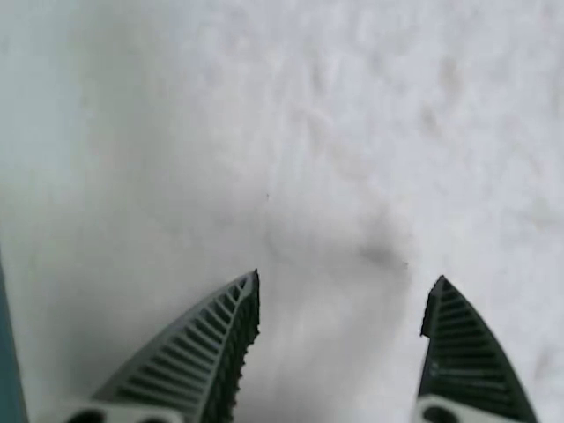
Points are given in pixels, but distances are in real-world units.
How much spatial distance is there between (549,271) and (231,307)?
9.8cm

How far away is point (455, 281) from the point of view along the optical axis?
130mm

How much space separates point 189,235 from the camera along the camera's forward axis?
0.495ft

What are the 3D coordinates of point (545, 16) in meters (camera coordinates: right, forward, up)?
(0.080, 0.121, 0.060)

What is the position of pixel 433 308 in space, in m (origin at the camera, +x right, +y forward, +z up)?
(0.039, 0.104, -0.025)

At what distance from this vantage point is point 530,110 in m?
0.12

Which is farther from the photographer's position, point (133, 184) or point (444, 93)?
point (133, 184)

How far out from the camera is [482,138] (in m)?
0.13

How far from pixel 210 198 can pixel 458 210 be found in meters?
0.09

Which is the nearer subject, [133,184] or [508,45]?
[508,45]

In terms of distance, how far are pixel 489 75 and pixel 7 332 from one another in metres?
0.21

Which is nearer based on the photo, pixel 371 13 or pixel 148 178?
pixel 371 13

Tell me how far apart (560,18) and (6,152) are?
20.9 cm

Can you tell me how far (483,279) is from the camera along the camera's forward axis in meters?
0.13

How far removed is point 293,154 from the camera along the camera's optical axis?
14.0 centimetres

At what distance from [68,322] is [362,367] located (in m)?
0.12

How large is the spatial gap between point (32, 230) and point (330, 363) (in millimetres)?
132

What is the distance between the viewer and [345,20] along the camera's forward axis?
135 millimetres

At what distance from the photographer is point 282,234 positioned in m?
0.14

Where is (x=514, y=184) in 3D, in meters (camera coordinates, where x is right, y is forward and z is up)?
(0.072, 0.125, 0.009)

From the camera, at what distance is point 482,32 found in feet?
0.41
